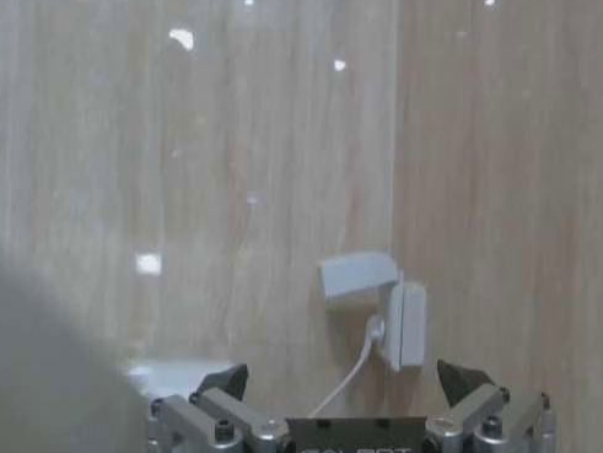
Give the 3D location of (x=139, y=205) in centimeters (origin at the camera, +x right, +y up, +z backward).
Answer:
(-24.2, 2.3, -62.3)

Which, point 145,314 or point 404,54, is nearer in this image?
point 145,314

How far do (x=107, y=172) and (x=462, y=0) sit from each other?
54.0 centimetres

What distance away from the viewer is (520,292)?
0.378 m

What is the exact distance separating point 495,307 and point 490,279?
25 millimetres

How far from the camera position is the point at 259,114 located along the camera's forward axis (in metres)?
0.658

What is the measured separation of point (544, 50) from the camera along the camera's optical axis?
0.366 metres

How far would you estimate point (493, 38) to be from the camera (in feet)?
1.485

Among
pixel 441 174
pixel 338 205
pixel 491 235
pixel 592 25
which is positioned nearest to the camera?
pixel 592 25

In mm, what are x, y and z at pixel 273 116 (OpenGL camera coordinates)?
(-43, 134, -660)

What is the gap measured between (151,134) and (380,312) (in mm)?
406

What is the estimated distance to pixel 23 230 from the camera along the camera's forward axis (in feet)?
1.959

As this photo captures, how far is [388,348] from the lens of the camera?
580mm

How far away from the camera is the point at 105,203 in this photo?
616 mm

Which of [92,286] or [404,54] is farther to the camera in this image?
[404,54]

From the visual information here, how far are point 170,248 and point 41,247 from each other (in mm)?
176

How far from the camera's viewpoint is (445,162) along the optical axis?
1.816ft

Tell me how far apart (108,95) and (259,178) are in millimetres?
245

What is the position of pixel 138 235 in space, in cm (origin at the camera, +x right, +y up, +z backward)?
(-24.2, -1.0, -61.7)

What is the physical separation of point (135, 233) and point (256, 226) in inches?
7.02

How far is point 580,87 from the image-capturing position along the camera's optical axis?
12.54 inches

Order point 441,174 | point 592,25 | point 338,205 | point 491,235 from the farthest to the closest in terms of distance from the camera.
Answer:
point 338,205, point 441,174, point 491,235, point 592,25

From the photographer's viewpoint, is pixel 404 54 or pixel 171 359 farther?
pixel 404 54
